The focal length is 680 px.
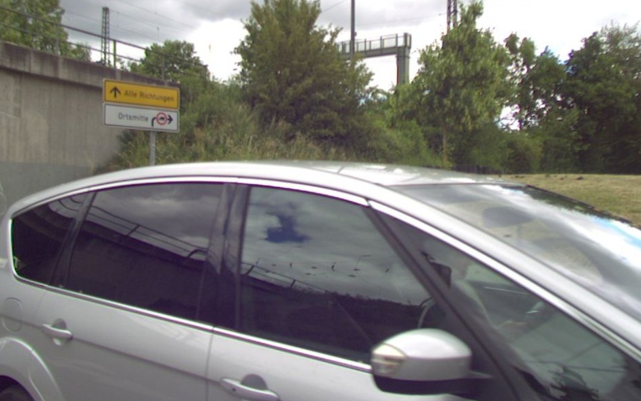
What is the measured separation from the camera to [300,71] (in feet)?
83.0

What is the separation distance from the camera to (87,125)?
71.4 feet

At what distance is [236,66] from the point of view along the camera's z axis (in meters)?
25.5

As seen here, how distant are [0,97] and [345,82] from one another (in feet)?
38.9

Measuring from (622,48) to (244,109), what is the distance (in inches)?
1773

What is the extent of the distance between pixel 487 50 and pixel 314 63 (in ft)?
28.6

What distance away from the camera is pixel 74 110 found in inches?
838

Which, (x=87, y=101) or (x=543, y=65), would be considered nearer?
(x=87, y=101)

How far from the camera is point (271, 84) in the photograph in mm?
26775

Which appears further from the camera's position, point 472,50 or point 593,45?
point 593,45

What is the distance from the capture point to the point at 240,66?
25.5 metres

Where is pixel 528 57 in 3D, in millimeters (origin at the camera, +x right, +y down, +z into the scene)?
(15637, -10475, 52633)

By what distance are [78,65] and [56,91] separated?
110 centimetres

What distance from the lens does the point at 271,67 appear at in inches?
984

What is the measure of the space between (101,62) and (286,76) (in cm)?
758

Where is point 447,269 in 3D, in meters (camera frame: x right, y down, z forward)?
(0.55, 0.29, 3.01)

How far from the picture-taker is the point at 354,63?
94.1 ft

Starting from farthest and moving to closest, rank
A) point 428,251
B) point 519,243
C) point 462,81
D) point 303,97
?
point 303,97 → point 462,81 → point 428,251 → point 519,243

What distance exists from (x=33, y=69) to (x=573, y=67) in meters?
46.9

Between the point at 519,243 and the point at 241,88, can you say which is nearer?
the point at 519,243

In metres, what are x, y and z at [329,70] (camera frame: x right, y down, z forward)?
(0.29, -4.66, 25.11)

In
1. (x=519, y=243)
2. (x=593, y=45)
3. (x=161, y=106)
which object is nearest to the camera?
(x=519, y=243)

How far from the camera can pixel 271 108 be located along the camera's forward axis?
24561 mm
